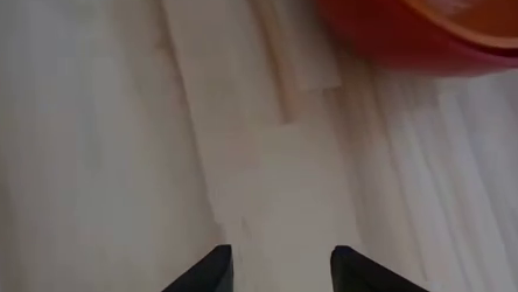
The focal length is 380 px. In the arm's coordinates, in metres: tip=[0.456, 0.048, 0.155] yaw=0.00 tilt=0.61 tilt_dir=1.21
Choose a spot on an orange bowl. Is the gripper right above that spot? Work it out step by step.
Orange bowl: pixel (504, 15)
Spot straight below the gripper: (203, 267)
Offset right in the picture: about 0.217 m
Offset up in the picture: about 0.189 m
Picture right, in the arm's axes = (cos(yaw), sin(yaw)) = (cos(0.00), sin(0.00)) = (1.000, 0.000)
Picture up, in the arm's axes = (-sin(yaw), cos(yaw)) = (0.000, 1.000)
Move = offset right * picture right + offset up * picture up = 0.217 * (1.000, 0.000) + 0.189 * (0.000, 1.000) = (0.217, 0.189) m
Goal = tip + move = (0.456, 0.048) + (0.217, 0.189) = (0.673, 0.237) m
Length of the move = sqrt(0.217^2 + 0.189^2) = 0.288 m
Lined up (within 0.02 m)? 0.288 >= 0.02, so no
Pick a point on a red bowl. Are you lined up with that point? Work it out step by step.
Red bowl: pixel (390, 34)
Spot straight below the gripper: (203, 267)
Offset right in the picture: about 0.107 m
Offset up in the picture: about 0.147 m
Picture right, in the arm's axes = (cos(yaw), sin(yaw)) = (cos(0.00), sin(0.00)) = (1.000, 0.000)
Picture up, in the arm's axes = (-sin(yaw), cos(yaw)) = (0.000, 1.000)
Move = offset right * picture right + offset up * picture up = 0.107 * (1.000, 0.000) + 0.147 * (0.000, 1.000) = (0.107, 0.147) m
Goal = tip + move = (0.456, 0.048) + (0.107, 0.147) = (0.563, 0.195) m
Length of the move = sqrt(0.107^2 + 0.147^2) = 0.182 m
Lined up (within 0.02 m)? 0.182 >= 0.02, so no
